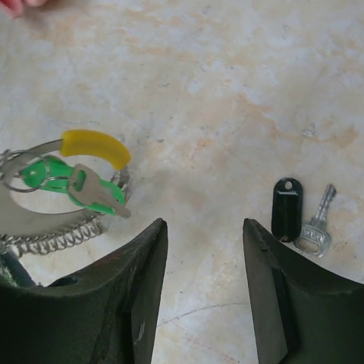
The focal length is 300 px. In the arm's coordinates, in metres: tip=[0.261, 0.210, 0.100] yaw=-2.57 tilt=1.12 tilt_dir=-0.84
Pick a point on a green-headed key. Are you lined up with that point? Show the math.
Green-headed key: at (63, 179)
Spot straight below the gripper: (242, 234)
Error right in the image ≈ -0.087 m
Error up in the image ≈ 0.027 m
Image right, in the arm's axes = (cos(yaw), sin(yaw)) = (cos(-2.57), sin(-2.57)) = (-0.841, -0.541)
Image up, in the arm's axes = (-sin(yaw), cos(yaw)) = (0.541, -0.841)
Move = error right × image right + error up × image up = -0.087 × (-0.841, -0.541) + 0.027 × (0.541, -0.841) = (0.088, 0.024) m
New position = tip + move = (0.261, 0.210) + (0.088, 0.024) = (0.349, 0.234) m
Length of the move = √(0.088² + 0.024²) = 0.091 m
Lined up (within 0.02 m)? 0.091 ≥ 0.02, so no
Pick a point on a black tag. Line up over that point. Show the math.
Black tag: at (286, 206)
Spot straight below the gripper: (242, 234)
Error right in the image ≈ 0.034 m
Error up in the image ≈ 0.020 m
Image right, in the arm's axes = (cos(yaw), sin(yaw)) = (cos(-2.57), sin(-2.57)) = (-0.841, -0.541)
Image up, in the arm's axes = (-sin(yaw), cos(yaw)) = (0.541, -0.841)
Move = error right × image right + error up × image up = 0.034 × (-0.841, -0.541) + 0.020 × (0.541, -0.841) = (-0.018, -0.035) m
New position = tip + move = (0.261, 0.210) + (-0.018, -0.035) = (0.243, 0.175) m
Length of the move = √((-0.018)² + (-0.035)²) = 0.039 m
Lined up before moving (within 0.02 m)? 0.039 ≥ 0.02, so no
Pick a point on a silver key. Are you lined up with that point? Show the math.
Silver key: at (317, 227)
Spot straight below the gripper: (242, 234)
Error right in the image ≈ 0.056 m
Error up in the image ≈ 0.003 m
Image right, in the arm's axes = (cos(yaw), sin(yaw)) = (cos(-2.57), sin(-2.57)) = (-0.841, -0.541)
Image up, in the arm's axes = (-sin(yaw), cos(yaw)) = (0.541, -0.841)
Move = error right × image right + error up × image up = 0.056 × (-0.841, -0.541) + 0.003 × (0.541, -0.841) = (-0.045, -0.033) m
New position = tip + move = (0.261, 0.210) + (-0.045, -0.033) = (0.216, 0.177) m
Length of the move = √((-0.045)² + (-0.033)²) = 0.056 m
Lined up (within 0.02 m)? 0.056 ≥ 0.02, so no
